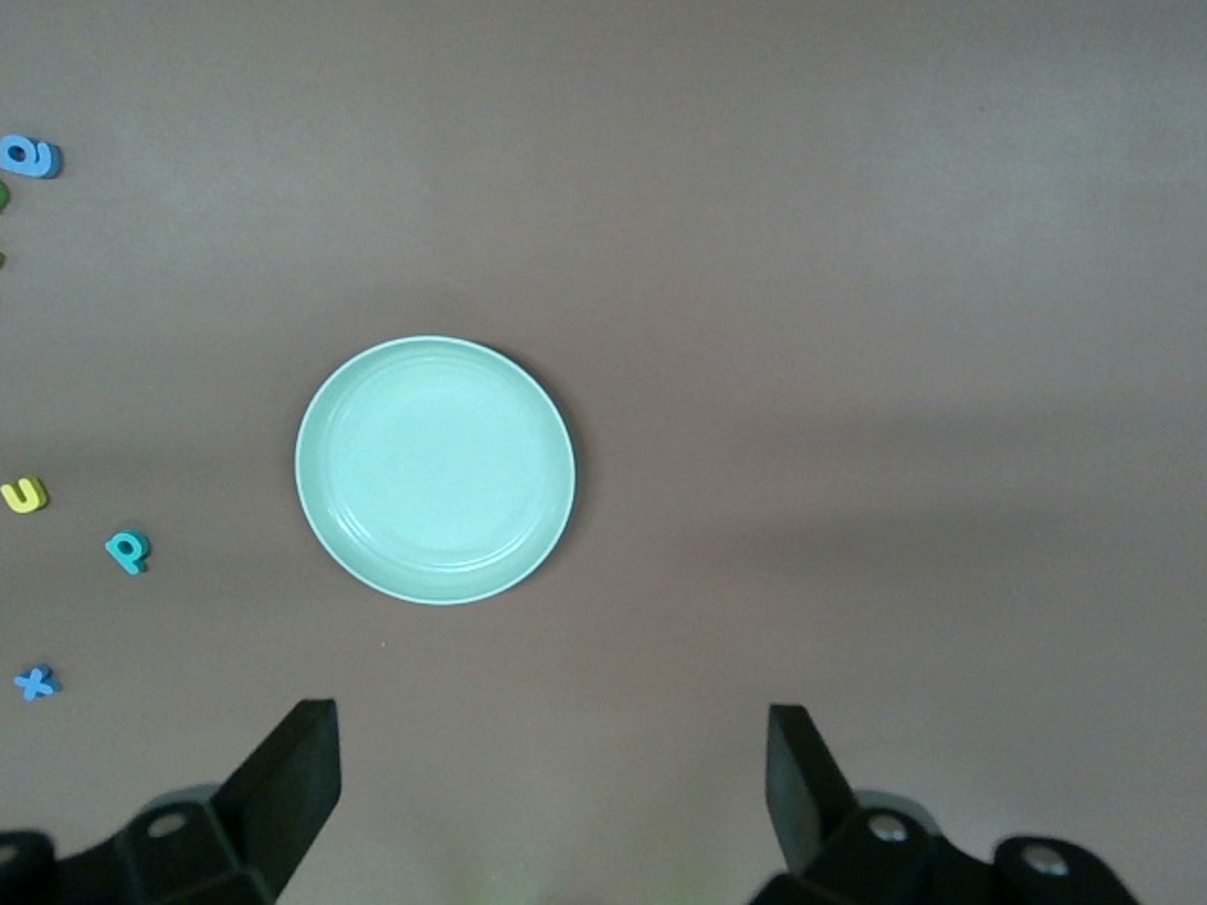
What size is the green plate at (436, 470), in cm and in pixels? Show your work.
Real size: about 20.0 cm
Edge pixels: (295, 470), (576, 470)
Size in the image = 576 - 295 = 281 px
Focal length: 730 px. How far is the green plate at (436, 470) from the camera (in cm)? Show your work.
Distance from the camera = focal length * real size / size in the image = 730 * 20.0 / 281 = 52.0 cm
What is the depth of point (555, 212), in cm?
50.1
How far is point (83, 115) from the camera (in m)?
0.483
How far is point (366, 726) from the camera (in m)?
0.596
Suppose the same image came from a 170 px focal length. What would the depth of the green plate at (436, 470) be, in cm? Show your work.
Distance from the camera = focal length * real size / size in the image = 170 * 20.0 / 281 = 12.1 cm
